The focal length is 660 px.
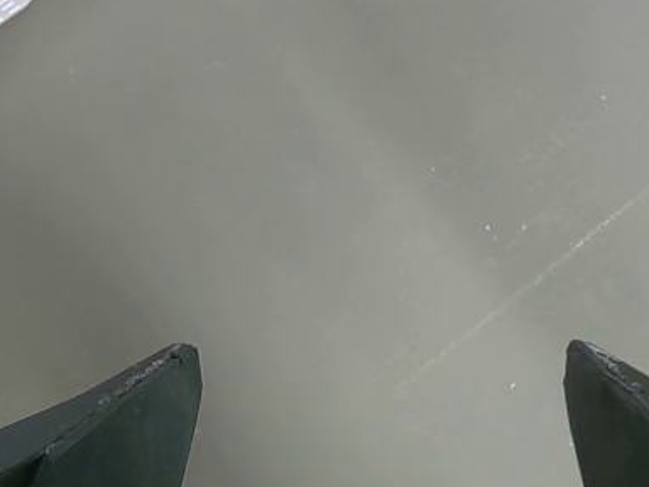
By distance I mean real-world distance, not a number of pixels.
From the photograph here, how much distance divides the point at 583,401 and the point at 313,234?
0.25 meters

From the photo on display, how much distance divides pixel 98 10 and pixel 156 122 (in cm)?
6.4

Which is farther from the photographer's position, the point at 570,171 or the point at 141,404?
the point at 570,171

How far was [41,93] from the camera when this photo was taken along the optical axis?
1.183ft

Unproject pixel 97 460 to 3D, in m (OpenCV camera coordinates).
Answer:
(-0.033, 0.032, 0.098)

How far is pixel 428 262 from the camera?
371 mm

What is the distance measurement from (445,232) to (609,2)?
6.40 inches

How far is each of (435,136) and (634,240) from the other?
5.28 inches

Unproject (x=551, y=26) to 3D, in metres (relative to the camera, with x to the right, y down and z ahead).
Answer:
(0.129, -0.123, 0.371)

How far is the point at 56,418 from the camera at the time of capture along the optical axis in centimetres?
10.2

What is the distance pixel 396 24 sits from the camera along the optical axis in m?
0.37

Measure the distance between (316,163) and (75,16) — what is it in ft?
0.48

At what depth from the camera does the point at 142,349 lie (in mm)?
366

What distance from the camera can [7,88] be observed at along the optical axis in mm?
360

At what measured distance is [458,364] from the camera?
14.71 inches

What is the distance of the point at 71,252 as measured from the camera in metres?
0.36

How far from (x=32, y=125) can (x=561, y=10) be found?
0.30 metres

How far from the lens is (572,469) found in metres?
0.38

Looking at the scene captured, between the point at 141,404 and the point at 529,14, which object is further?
the point at 529,14

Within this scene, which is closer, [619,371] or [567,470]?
[619,371]

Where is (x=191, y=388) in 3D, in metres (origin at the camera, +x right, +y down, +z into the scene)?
(-0.029, 0.032, 0.146)
